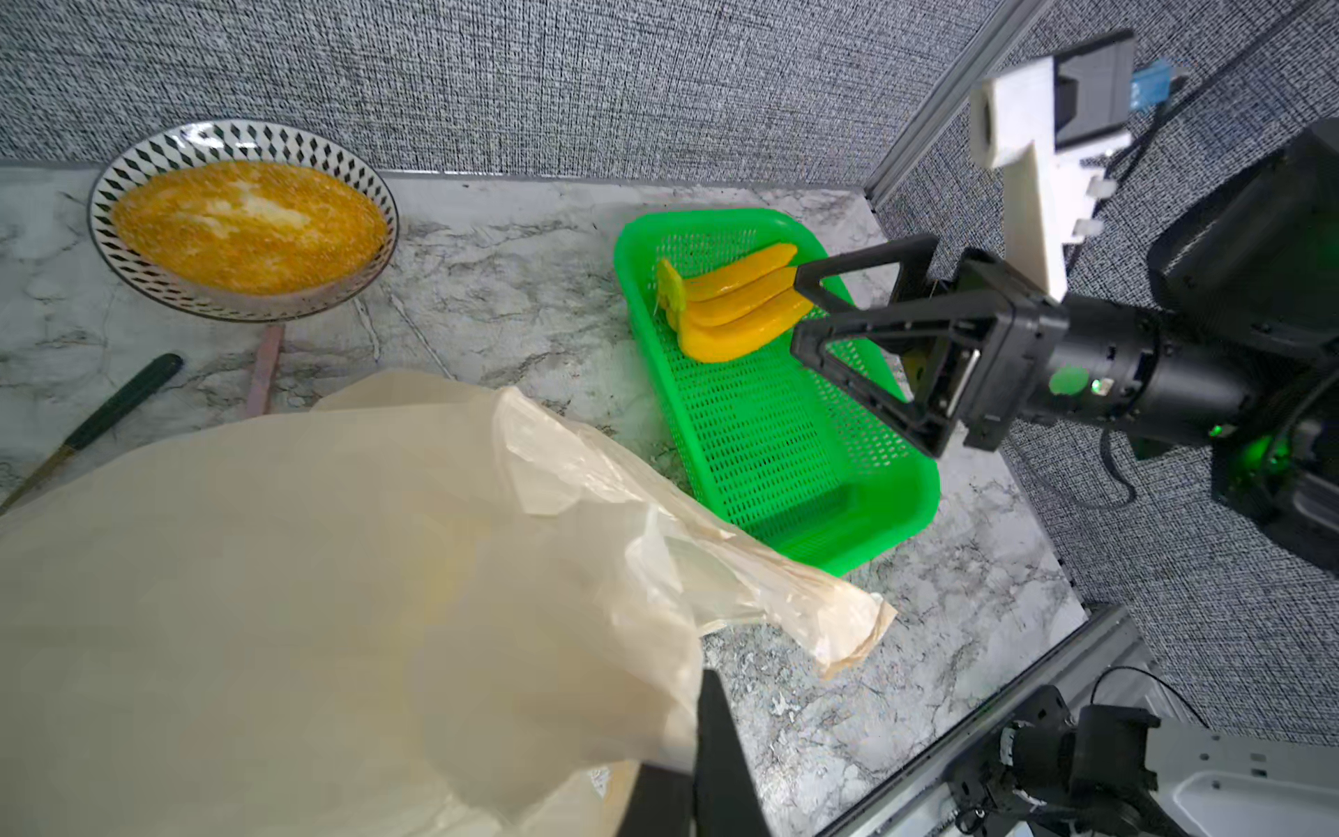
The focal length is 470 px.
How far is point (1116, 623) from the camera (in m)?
0.629
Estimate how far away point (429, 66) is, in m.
0.454
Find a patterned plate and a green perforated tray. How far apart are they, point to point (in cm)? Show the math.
Patterned plate: pixel (220, 141), depth ≈ 41.3 cm
Green perforated tray: pixel (797, 466), depth ≈ 54.3 cm
Difference across the image ≈ 60.9 cm
Depth difference = 54.3 − 41.3 = 13.0 cm
Distance = √(difference across the image² + depth difference²) = √(60.9² + 13.0²) = 62.3 cm
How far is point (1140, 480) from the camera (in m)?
0.612
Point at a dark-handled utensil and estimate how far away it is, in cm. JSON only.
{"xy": [164, 364], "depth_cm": 35.5}
